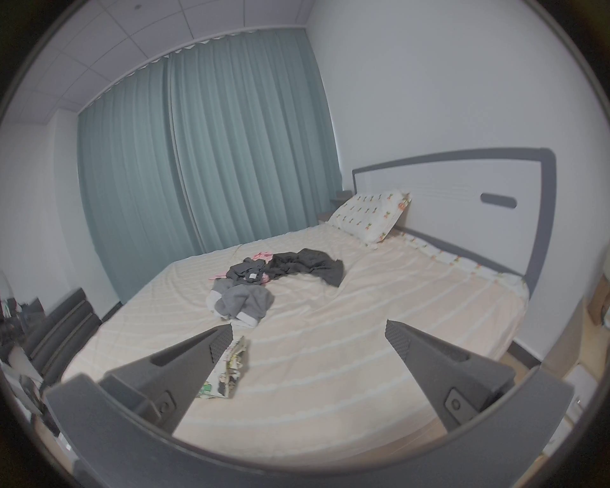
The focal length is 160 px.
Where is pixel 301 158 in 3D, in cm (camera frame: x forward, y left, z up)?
(165.3, 4.0, 92.9)

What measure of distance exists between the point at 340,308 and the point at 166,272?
1480mm

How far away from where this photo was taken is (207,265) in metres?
1.136

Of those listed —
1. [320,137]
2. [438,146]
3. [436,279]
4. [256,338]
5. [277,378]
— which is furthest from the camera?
[320,137]

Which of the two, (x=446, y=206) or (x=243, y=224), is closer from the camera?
(x=446, y=206)

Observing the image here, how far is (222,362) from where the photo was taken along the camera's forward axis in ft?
1.024

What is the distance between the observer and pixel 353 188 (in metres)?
1.630

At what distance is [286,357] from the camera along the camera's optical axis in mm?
369

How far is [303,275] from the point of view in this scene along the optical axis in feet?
2.422

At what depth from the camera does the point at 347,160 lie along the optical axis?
1.562 meters

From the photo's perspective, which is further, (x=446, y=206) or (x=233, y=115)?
(x=233, y=115)

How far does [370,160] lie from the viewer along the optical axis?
118.7cm

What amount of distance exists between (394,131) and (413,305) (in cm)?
100.3

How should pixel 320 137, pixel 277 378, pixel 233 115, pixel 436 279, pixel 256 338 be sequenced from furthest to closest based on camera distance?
1. pixel 320 137
2. pixel 233 115
3. pixel 436 279
4. pixel 256 338
5. pixel 277 378

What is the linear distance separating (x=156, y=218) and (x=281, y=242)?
4.887 ft

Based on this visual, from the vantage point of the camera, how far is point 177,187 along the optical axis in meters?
1.404

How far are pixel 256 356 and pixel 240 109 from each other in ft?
6.559

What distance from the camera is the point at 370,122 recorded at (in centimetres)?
101.4

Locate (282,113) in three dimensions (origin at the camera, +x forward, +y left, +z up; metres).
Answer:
(1.445, 0.234, 1.385)

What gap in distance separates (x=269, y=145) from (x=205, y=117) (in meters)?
0.769

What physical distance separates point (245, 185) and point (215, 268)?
95.1 cm

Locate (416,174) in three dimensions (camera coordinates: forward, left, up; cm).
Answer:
(77.1, -62.2, 38.9)

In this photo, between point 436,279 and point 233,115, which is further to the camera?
point 233,115
